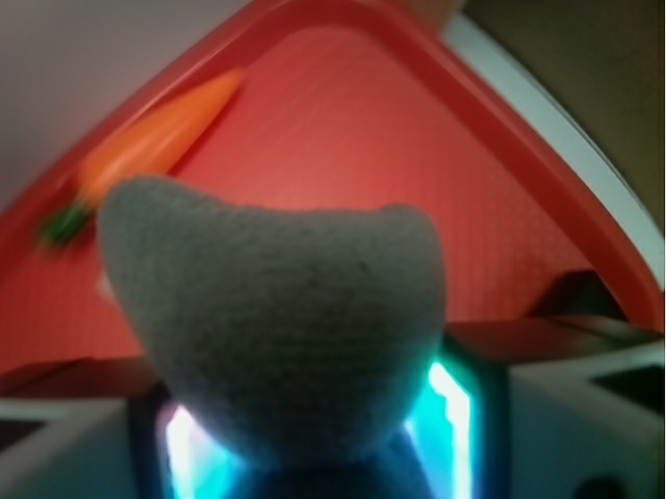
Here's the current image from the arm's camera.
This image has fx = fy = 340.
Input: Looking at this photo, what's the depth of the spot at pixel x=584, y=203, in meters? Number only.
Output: 0.175
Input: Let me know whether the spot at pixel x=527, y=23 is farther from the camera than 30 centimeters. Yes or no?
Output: No
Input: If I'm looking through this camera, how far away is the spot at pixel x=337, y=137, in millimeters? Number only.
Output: 190
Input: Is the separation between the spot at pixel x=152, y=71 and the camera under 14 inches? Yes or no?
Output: Yes
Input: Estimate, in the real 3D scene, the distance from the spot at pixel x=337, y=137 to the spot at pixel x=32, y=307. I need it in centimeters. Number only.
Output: 19.1
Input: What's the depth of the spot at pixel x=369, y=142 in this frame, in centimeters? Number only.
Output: 19.1
